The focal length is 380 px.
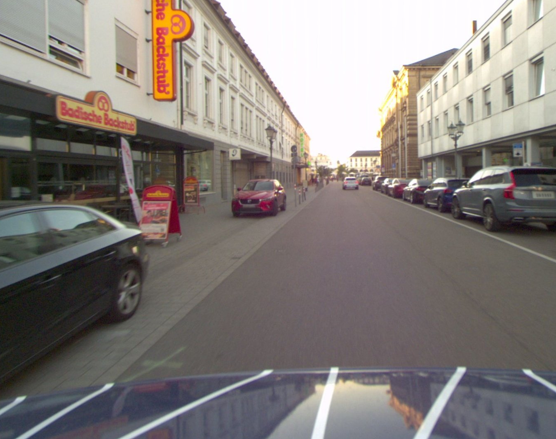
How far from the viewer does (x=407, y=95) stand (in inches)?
1986

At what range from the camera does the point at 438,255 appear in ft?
23.8

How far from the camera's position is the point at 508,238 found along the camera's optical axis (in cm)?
868

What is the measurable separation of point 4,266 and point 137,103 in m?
11.8

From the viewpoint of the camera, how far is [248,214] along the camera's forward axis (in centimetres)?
1513

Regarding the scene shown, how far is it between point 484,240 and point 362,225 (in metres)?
4.22

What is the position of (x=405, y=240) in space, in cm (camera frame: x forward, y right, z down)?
(912, 325, 53)

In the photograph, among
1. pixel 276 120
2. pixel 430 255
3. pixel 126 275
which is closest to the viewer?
pixel 126 275

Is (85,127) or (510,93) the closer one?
(85,127)

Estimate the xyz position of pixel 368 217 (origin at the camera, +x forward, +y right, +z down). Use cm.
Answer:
(1435, 364, -8)

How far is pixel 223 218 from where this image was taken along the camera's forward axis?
1650 cm

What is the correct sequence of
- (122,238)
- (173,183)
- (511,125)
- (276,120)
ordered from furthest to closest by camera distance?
(276,120), (511,125), (173,183), (122,238)

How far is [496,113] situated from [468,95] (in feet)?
18.3

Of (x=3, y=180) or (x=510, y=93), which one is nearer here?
(x=3, y=180)

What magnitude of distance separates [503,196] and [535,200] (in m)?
0.74

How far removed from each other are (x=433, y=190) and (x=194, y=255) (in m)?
11.5

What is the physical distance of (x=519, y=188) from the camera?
8220 millimetres

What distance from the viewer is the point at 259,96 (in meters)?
34.4

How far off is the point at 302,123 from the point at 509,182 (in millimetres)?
61152

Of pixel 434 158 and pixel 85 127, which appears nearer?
pixel 85 127

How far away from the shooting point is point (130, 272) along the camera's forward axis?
4.64 metres

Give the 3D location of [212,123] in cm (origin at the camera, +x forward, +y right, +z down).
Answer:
(2160, -354, -545)

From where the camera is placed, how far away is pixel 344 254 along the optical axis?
26.2ft
